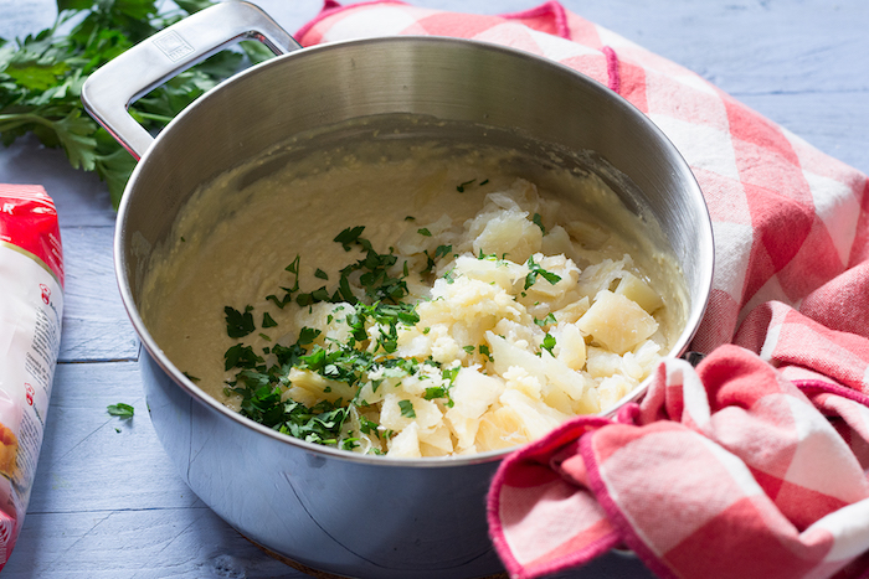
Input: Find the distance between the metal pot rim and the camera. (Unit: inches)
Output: 17.9 inches
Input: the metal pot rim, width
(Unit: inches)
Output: 9.1 inches
